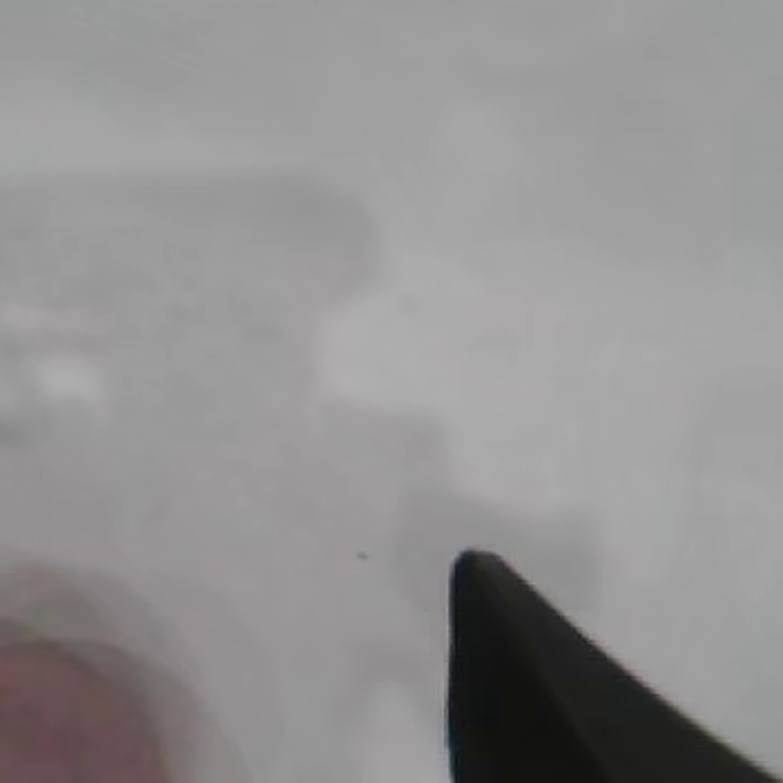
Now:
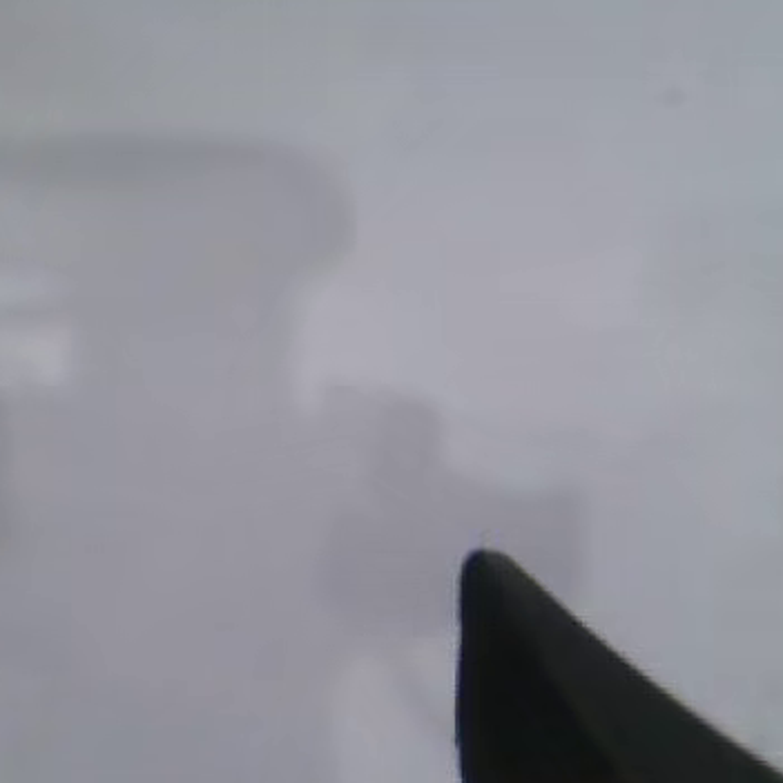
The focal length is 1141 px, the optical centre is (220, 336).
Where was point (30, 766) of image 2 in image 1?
[383, 634]
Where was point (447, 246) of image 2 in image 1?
out of view
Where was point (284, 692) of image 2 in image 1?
[633, 618]
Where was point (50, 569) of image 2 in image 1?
[437, 455]
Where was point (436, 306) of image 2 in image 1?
out of view
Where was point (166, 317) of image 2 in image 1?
[591, 241]
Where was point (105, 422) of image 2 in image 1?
[515, 328]
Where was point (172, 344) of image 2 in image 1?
[592, 268]
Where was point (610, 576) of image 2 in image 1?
out of view
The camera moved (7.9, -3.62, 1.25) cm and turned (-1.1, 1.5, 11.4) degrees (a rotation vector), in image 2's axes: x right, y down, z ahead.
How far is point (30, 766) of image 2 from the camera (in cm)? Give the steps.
Same point in image 1: (383, 634)
Lens distortion: small
With the camera's turn undone = (383, 634) rotated by (1.1, -1.5, -11.4) degrees = (405, 575)
Shift in x = 405 - 30 = 375 px
Pixels from centre = 405 - 220 = 185 px
Depth = (focal length * move right - pixels from centre * move ahead) / shift = (1141 * 7.9 - 185 * 1.25) / 375 = (9013.9 - 231.25) / 375 = 8782.65 / 375 = 23.4 cm
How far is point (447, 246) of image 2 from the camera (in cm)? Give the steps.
Same point in image 1: out of view, so can't triangulate
Depth by eye ≈ 24.1 cm
